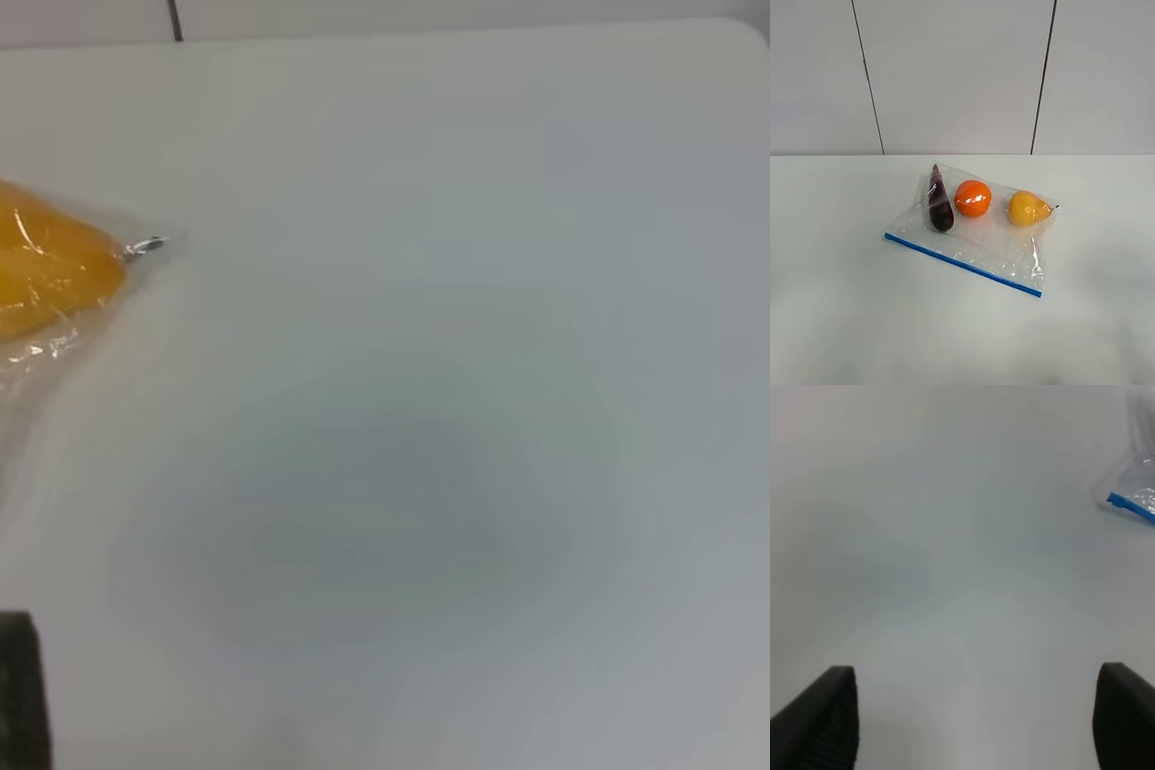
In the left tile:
- Find the left/right offset of the pear near [10, 257] relative to the tips of the gripper. I need it in cm.
- 17.3 cm left to line up with the pear near [10, 257].
- What forward distance along the approach axis separates the fingertips from the pear near [10, 257], in cm?
- Roughly 36.6 cm.
